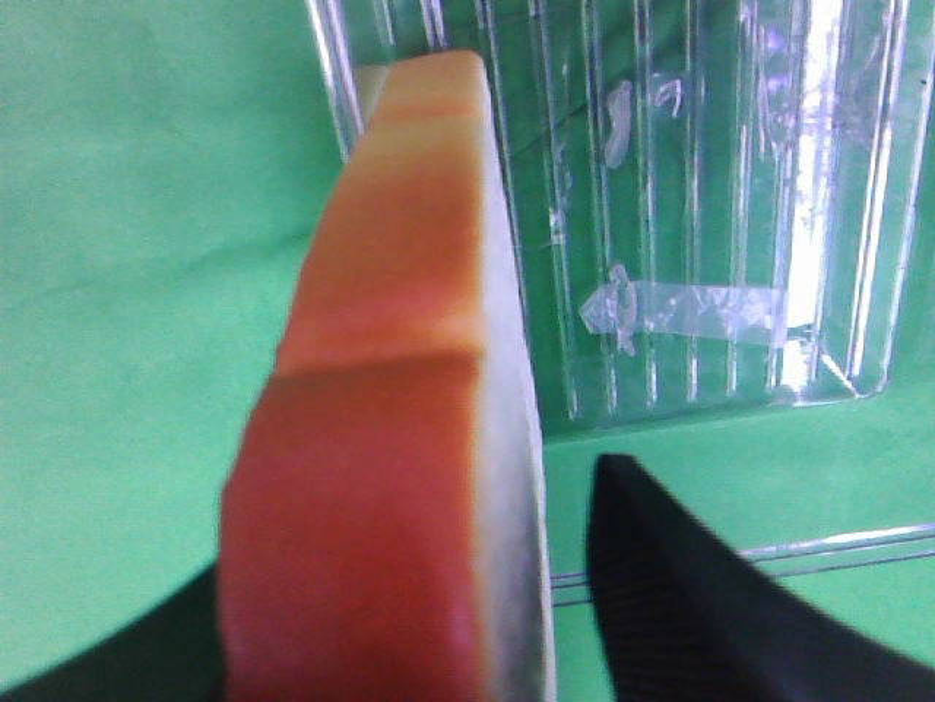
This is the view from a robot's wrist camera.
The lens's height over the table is 0.165 metres.
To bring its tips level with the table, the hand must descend 0.075 metres.
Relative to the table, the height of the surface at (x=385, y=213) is 0.086 metres.
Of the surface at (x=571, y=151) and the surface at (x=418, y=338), the surface at (x=571, y=151) is lower.
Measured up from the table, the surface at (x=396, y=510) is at 0.125 metres.
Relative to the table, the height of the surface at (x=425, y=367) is 0.114 metres.
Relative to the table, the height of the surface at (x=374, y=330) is 0.109 metres.
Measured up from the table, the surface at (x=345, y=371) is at 0.113 metres.
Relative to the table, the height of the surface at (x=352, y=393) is 0.116 metres.
